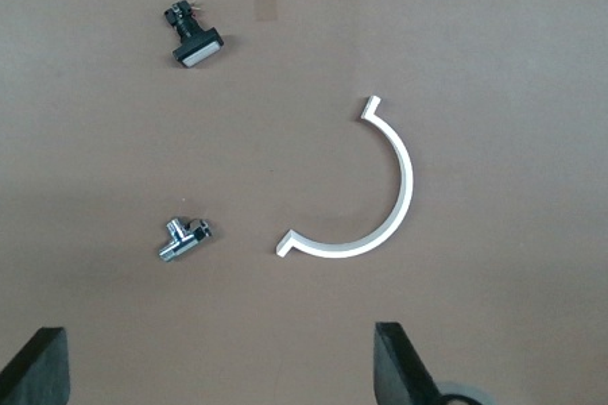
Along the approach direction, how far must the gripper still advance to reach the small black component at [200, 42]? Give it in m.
0.378
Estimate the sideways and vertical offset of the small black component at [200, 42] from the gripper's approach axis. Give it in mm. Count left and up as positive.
47, 128
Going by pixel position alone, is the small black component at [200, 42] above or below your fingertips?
above
